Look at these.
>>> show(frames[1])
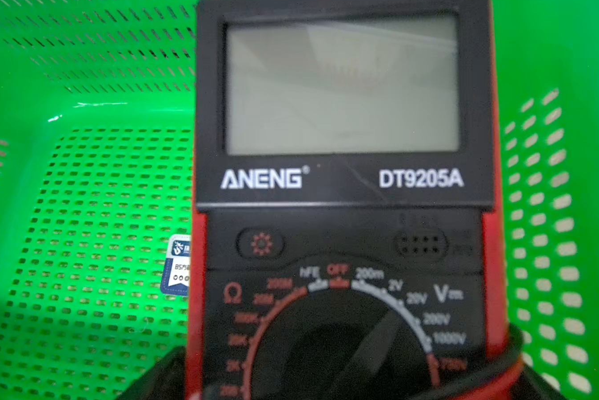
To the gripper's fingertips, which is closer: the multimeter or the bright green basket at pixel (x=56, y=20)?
The multimeter
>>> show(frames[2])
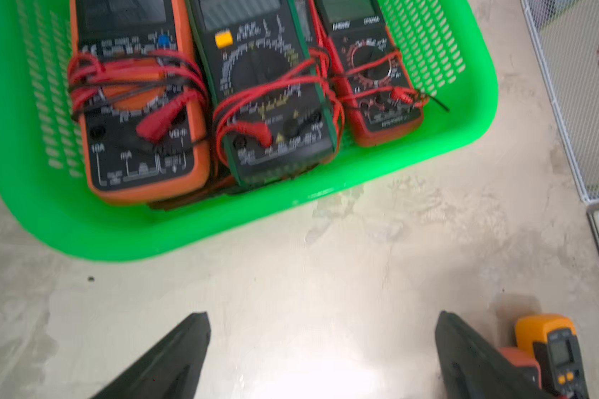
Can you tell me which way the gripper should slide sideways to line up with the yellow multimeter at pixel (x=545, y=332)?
Right
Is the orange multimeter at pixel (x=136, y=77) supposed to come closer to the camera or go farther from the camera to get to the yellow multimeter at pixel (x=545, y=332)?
Farther
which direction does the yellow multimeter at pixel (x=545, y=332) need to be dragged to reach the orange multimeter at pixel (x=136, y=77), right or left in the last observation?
Left
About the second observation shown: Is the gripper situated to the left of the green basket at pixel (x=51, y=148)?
No
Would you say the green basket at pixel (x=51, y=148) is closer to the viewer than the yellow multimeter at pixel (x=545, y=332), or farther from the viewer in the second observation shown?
Closer
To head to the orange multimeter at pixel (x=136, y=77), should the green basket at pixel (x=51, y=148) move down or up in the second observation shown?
Up
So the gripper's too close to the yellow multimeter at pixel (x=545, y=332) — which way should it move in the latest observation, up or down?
Up
